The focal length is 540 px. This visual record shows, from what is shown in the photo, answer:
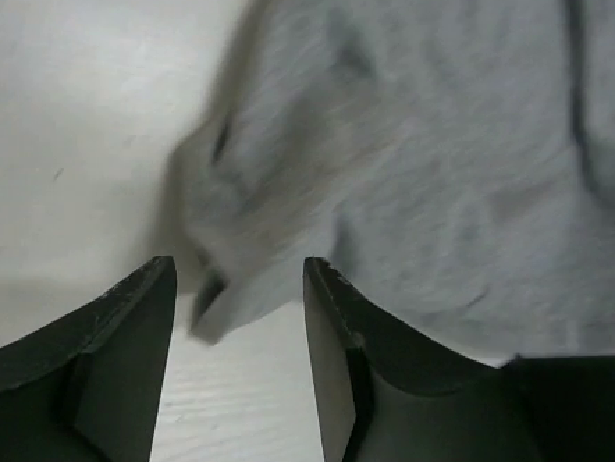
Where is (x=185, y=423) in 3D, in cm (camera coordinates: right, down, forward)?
(-5.1, 8.0, 22.5)

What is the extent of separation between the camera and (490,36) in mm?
324

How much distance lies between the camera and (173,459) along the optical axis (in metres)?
0.223

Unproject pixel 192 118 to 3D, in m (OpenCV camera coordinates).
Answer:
(-0.046, -0.045, 0.214)

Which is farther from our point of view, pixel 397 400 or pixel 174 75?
pixel 174 75

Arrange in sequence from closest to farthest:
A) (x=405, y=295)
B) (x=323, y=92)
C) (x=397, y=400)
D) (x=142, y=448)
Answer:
(x=397, y=400) < (x=142, y=448) < (x=323, y=92) < (x=405, y=295)

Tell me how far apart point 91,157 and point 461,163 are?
20.7cm

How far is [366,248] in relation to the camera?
256mm

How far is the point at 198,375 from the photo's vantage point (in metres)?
0.227

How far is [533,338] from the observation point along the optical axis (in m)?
0.360

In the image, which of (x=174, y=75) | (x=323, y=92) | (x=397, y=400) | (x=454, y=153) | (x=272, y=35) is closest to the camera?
(x=397, y=400)

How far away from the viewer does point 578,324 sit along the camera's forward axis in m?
0.385

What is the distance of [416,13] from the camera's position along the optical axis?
0.285 meters

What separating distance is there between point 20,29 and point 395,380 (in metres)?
0.174

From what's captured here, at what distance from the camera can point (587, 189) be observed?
0.405 m

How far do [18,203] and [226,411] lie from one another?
4.86 inches

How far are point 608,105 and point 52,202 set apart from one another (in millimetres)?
396

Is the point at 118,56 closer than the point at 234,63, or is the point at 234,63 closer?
the point at 118,56

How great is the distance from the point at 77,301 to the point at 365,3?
0.624ft

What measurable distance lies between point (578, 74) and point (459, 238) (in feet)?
0.575

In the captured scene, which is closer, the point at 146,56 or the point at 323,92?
the point at 146,56

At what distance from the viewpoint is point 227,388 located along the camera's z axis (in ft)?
0.774

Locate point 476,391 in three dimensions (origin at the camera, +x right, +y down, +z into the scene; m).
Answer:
(0.013, 0.012, 0.043)
